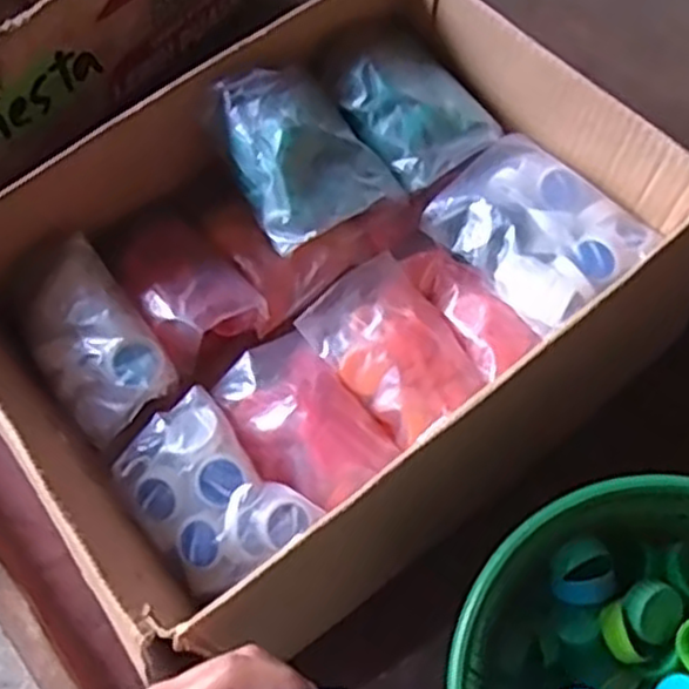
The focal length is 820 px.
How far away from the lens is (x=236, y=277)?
503mm

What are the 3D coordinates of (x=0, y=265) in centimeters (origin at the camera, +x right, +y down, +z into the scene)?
(-20.2, -4.6, 47.3)

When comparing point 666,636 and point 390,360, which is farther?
point 390,360

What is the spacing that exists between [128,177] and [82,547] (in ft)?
0.755

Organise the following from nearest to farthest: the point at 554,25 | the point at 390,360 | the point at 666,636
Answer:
the point at 666,636
the point at 390,360
the point at 554,25

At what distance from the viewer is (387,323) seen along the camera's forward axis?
480mm

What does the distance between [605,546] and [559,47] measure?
37.7cm

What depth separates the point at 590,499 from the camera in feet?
1.307

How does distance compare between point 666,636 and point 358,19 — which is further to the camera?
point 358,19

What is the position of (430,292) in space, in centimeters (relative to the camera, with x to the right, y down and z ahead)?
(5.3, -3.3, 51.4)

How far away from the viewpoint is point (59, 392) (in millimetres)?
477

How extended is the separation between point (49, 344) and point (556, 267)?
0.969 feet

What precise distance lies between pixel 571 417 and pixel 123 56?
1.319ft

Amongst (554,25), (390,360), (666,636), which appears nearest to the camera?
(666,636)

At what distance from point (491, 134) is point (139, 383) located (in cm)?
26.2

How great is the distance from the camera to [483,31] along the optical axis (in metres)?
0.498

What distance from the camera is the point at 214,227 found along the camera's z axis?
522mm

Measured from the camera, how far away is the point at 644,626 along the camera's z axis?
40.7 centimetres

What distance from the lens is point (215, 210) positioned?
1.725ft

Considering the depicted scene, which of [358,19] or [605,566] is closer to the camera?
[605,566]

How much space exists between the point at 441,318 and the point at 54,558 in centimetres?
27.0

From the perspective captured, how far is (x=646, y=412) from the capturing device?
19.98 inches

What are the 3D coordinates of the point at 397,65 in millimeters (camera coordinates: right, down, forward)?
(34, -179, 519)
